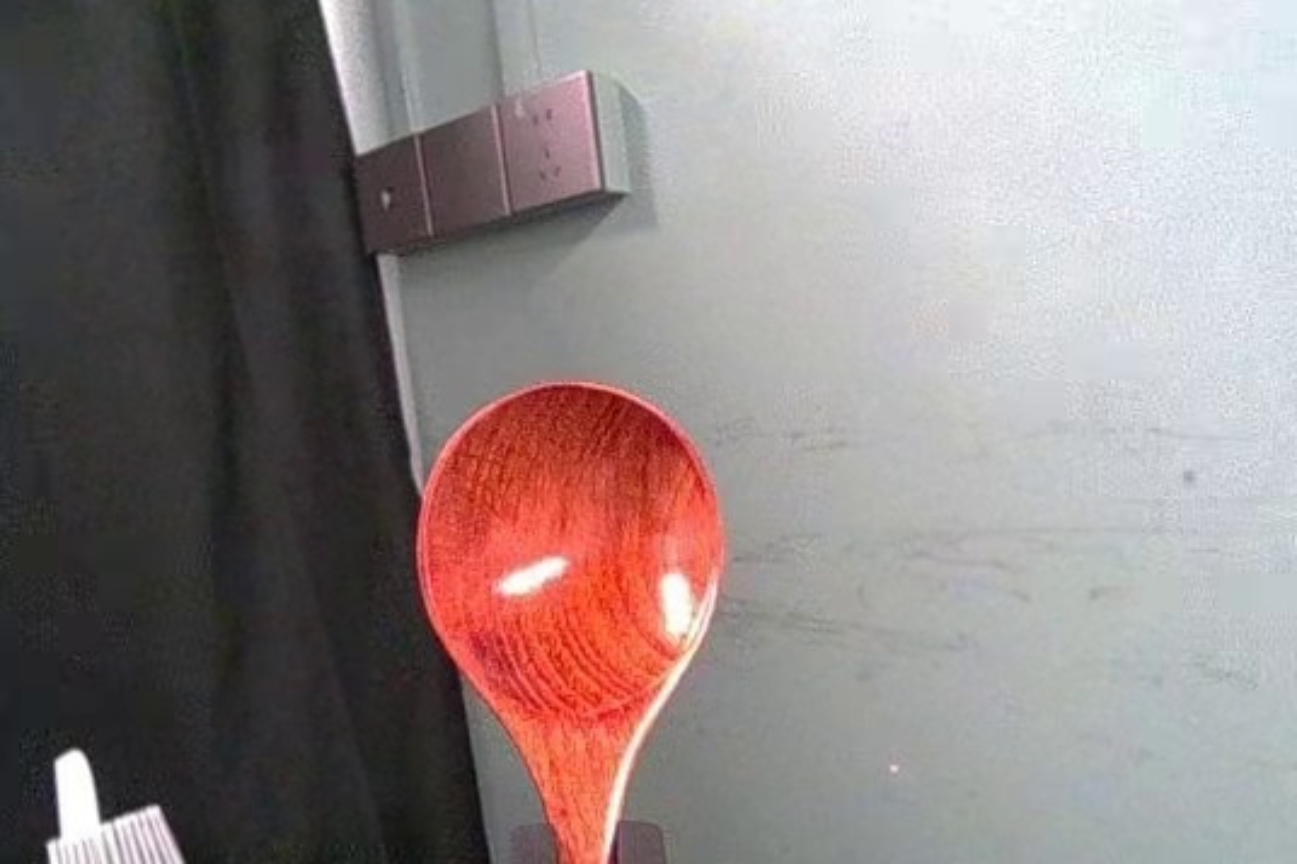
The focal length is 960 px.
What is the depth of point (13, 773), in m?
0.768
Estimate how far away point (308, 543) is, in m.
0.888
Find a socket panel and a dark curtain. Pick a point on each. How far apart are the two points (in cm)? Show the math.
Socket panel: at (487, 165), depth ≈ 74.8 cm
Dark curtain: at (42, 400), depth ≈ 76.5 cm
Offset across the image ≈ 40.4 cm
Depth offset = 76.5 - 74.8 = 1.7 cm
Distance = √(offset across the image² + depth offset²) = √(40.4² + 1.7²) = 40.4 cm
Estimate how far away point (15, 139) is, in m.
0.736
